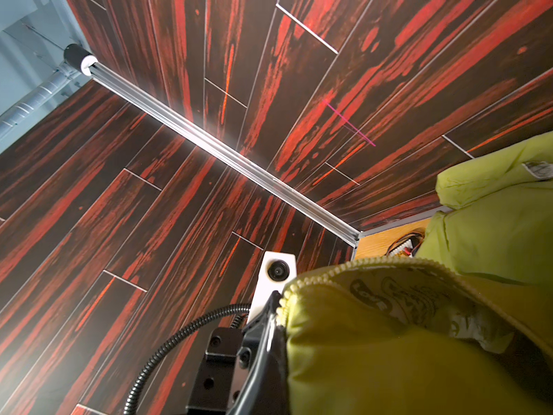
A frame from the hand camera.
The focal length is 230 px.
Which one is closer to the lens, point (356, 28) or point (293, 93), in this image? Going with point (356, 28).
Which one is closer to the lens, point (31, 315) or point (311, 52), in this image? Going with point (311, 52).
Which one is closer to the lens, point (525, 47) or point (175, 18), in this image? Going with point (525, 47).
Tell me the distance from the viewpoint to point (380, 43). Approximately 318 mm.
